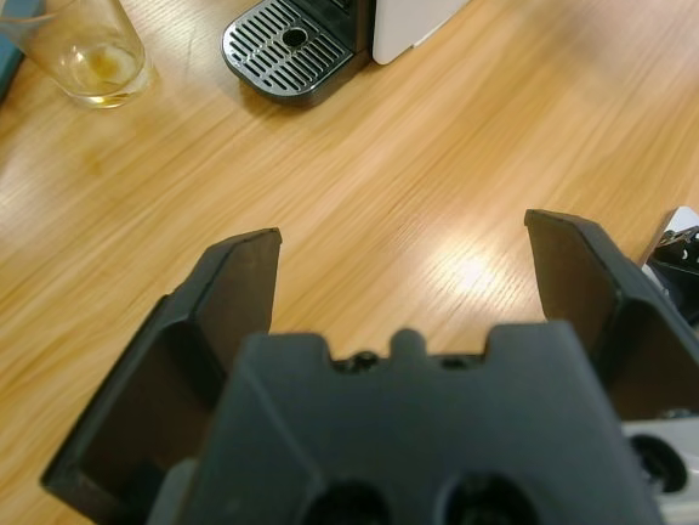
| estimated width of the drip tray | 8.7 centimetres |
